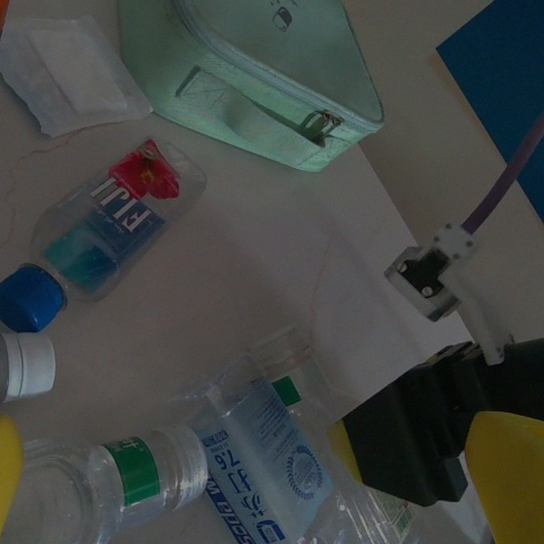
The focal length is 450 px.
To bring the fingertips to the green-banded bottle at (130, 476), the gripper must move five centimetres left, ten centimetres down and seven centimetres forward.
